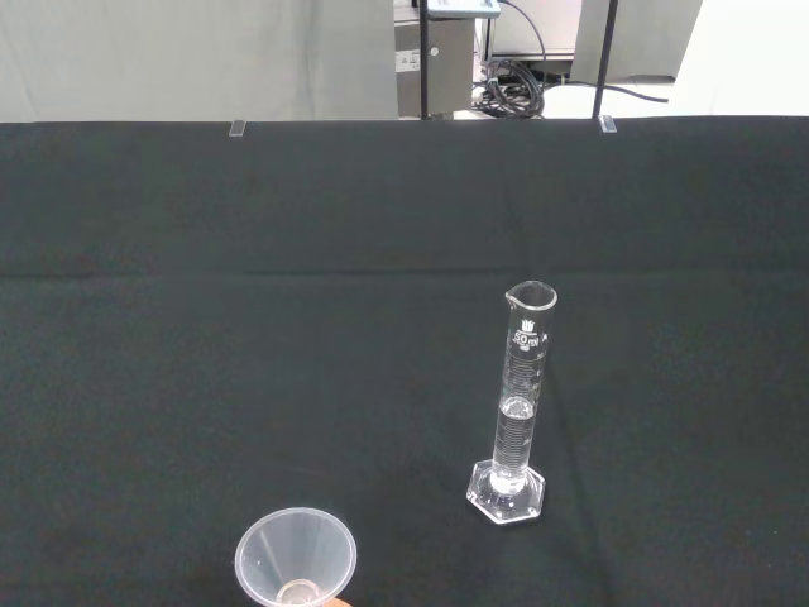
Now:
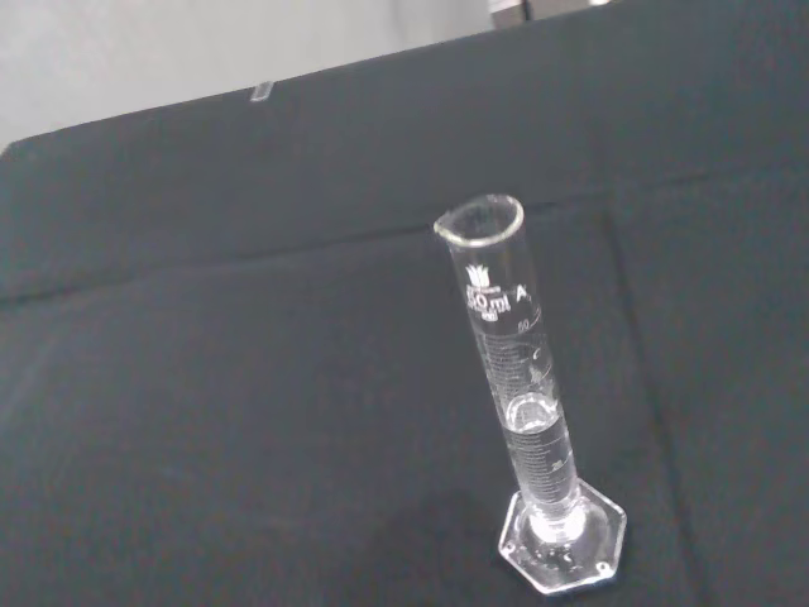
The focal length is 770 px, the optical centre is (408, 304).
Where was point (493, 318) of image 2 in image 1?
[526, 349]
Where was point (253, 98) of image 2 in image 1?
[230, 132]
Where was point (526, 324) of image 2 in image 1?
[541, 355]
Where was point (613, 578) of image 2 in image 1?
[537, 517]
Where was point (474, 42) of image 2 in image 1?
[419, 127]
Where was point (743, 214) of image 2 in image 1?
[615, 300]
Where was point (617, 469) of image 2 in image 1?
[538, 454]
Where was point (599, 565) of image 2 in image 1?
[530, 509]
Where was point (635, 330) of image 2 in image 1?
[547, 367]
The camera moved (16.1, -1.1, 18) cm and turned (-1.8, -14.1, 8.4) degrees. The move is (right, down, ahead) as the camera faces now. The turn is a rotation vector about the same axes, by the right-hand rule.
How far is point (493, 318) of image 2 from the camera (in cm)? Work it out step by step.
Same point in image 1: (526, 349)
Lens distortion: small
With the camera's turn undone = (526, 349) rotated by (1.8, 14.1, -8.4) degrees = (735, 294)
Disparity in x = 735 - 493 = 242 px
Pixels from centre = 735 - 408 = 327 px
Depth = (focal length * move right - pixels from centre * move ahead) / disparity = (770 * 16.1 - 327 * 18) / 242 = (12397 - 5886) / 242 = 6511 / 242 = 26.9 cm
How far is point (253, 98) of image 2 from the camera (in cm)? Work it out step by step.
Same point in image 1: (230, 132)
Lens distortion: small
With the camera's turn undone = (230, 132) rotated by (1.8, 14.1, -8.4) degrees = (397, 125)
Disparity in x = 397 - 253 = 144 px
Pixels from centre = 397 - 408 = -11 px
Depth = (focal length * move right - pixels from centre * move ahead) / disparity = (770 * 16.1 - (-11) * 18) / 144 = (12397 - (-198)) / 144 = 12595 / 144 = 87.5 cm
